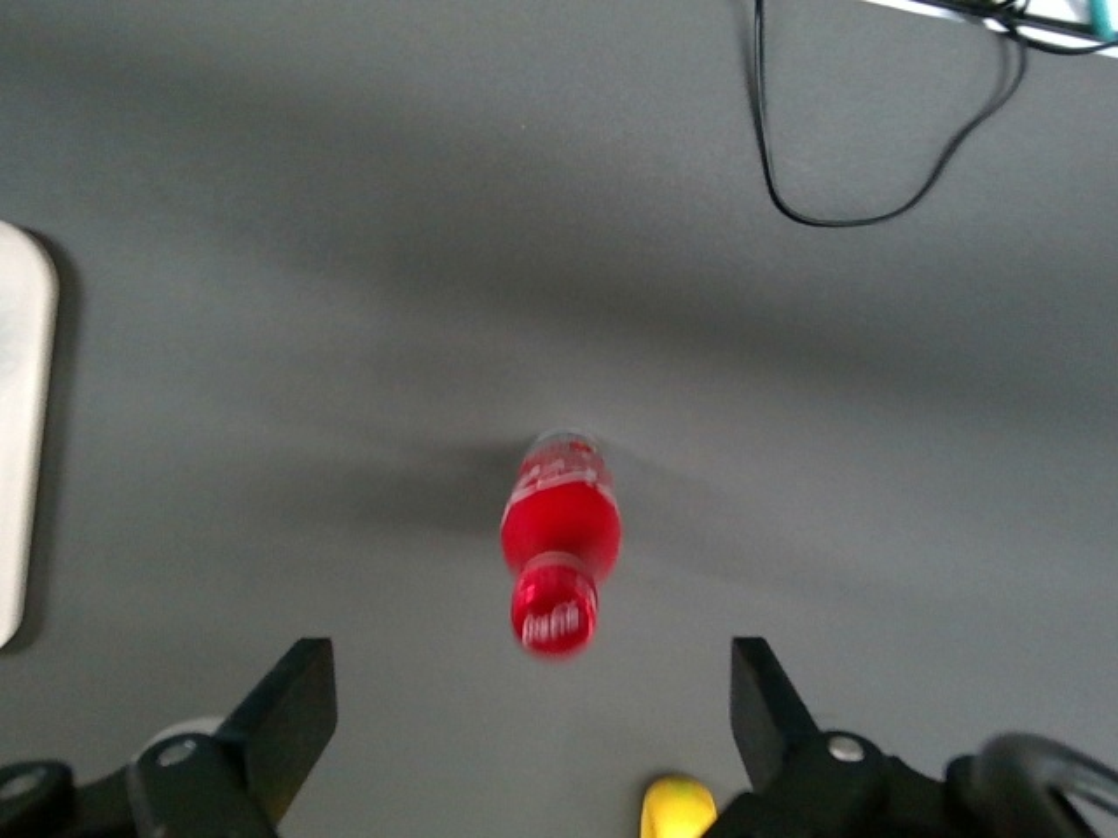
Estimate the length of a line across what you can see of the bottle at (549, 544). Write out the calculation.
Physical size ≈ 4.7 cm
Edges: (502, 544), (619, 544)
Apparent size = 619 - 502 = 117 px
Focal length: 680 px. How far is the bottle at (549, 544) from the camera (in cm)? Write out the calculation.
Depth = focal length × physical size / apparent size = 680 × 4.7 / 117 = 27.3 cm
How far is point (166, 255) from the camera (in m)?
0.38
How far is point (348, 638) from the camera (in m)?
0.41
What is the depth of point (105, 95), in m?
0.36
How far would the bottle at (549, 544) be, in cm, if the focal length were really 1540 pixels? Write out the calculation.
Depth = focal length × physical size / apparent size = 1540 × 4.7 / 117 = 61.9 cm
